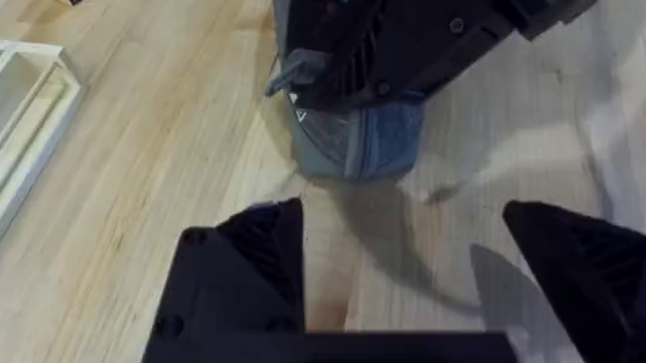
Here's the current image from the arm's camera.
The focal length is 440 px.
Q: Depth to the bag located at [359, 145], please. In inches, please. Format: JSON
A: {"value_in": 9.8}
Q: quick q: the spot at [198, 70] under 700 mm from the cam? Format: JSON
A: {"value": true}
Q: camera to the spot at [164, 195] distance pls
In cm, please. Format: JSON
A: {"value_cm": 28.8}
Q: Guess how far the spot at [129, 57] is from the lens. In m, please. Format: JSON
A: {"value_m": 0.357}
